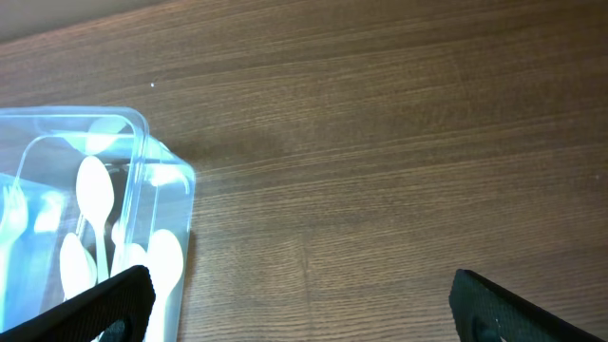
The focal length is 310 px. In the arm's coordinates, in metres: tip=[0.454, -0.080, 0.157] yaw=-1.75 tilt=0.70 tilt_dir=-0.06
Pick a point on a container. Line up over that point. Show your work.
Container: at (51, 136)
Where the gripper would land: (320, 264)
Gap right in the image ≈ -0.210 m
Gap up in the image ≈ 0.096 m
Image right, in the arm's axes = (cos(yaw), sin(yaw)) = (cos(-1.75), sin(-1.75)) = (-0.178, -0.984)
Image up, in the arm's axes = (-sin(yaw), cos(yaw)) = (0.984, -0.178)
Move = gap right × image right + gap up × image up = -0.210 × (-0.178, -0.984) + 0.096 × (0.984, -0.178) = (0.132, 0.190) m
New position = tip + move = (0.454, -0.080) + (0.132, 0.190) = (0.586, 0.110) m
Distance to move = √(0.132² + 0.190²) = 0.231 m
Lined up already (within 0.02 m)? 0.231 ≥ 0.02, so no
